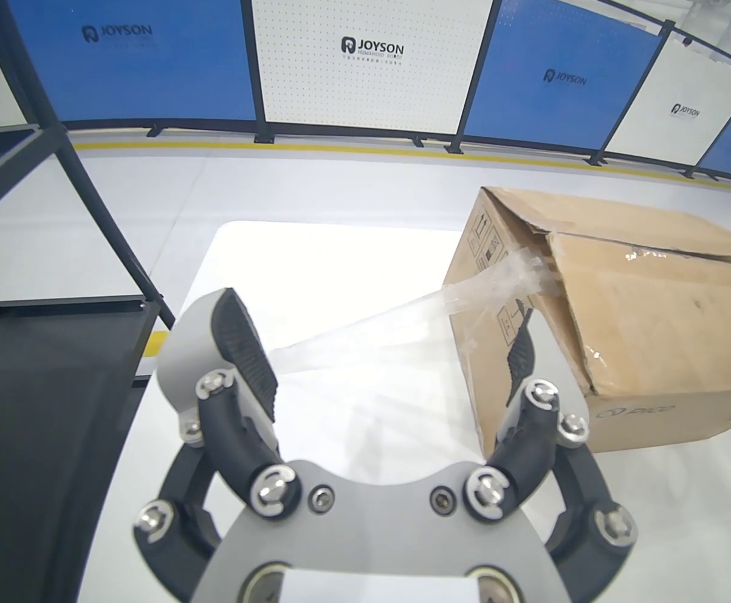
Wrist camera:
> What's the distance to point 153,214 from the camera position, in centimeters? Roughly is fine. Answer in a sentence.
The range from the camera to point 153,214 is 145 cm.
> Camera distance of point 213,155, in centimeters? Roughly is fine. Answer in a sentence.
Point 213,155 lies at roughly 192 cm from the camera.
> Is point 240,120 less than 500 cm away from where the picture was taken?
yep
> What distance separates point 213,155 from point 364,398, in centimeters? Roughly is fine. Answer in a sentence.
A straight line from point 213,155 to point 364,398 would be 219 cm long.
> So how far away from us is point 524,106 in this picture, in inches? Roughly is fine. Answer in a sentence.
Along the camera's viewing axis, point 524,106 is 82 in out.
